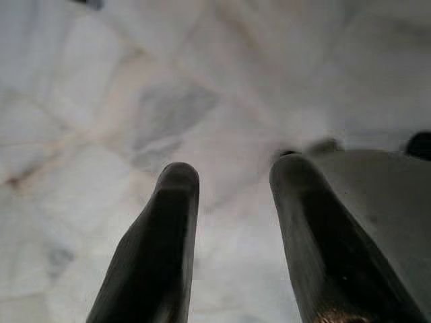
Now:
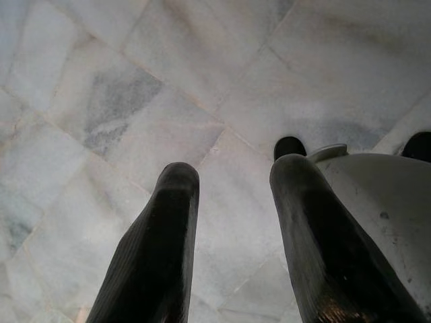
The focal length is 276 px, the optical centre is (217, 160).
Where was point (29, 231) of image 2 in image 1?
[71, 258]
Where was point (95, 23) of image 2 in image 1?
[141, 36]
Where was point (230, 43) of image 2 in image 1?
[290, 52]
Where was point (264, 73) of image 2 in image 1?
[329, 82]
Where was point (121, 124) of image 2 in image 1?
[173, 141]
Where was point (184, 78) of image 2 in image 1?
[243, 90]
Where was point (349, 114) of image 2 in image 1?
[422, 121]
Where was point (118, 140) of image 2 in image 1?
[170, 158]
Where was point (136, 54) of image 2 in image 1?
[187, 66]
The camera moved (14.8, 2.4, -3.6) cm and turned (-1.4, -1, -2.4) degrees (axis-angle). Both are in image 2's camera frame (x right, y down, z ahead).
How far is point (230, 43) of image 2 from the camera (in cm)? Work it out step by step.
Same point in image 1: (290, 52)
Lens distortion: small
Without the rotation = (290, 52) rotated by (1.4, 1, 2.4) degrees = (301, 47)
Disparity in x = 301 - 230 = 71 px
Pixels from centre = 301 - 217 = 84 px
Depth = (focal length · move right - pixels from centre · move ahead) / disparity = (276 · 14.8 - 84 · (-3.6)) / 71 = (4084.8 - (-302.4)) / 71 = 4387.2 / 71 = 61.8 cm
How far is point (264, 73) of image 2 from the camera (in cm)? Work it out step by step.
Same point in image 1: (329, 82)
Lens distortion: small
Without the rotation = (329, 82) rotated by (1.4, 1, 2.4) degrees = (339, 79)
Disparity in x = 339 - 264 = 75 px
Pixels from centre = 339 - 217 = 122 px
Depth = (focal length · move right - pixels from centre · move ahead) / disparity = (276 · 14.8 - 122 · (-3.6)) / 75 = (4084.8 - (-439.2)) / 75 = 4524 / 75 = 60.3 cm
